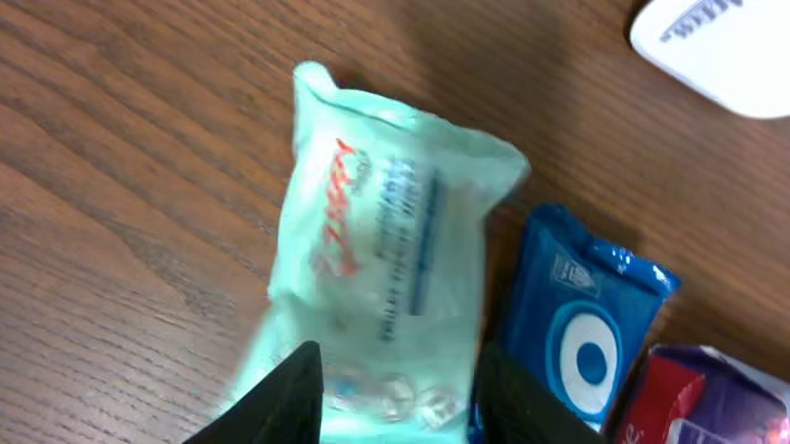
the pale green soft packet located at x=377, y=283 distance along gripper axis:
31 mm
the pale green soft packet located at x=377, y=283 left/right from fingers:
Left: 5 mm
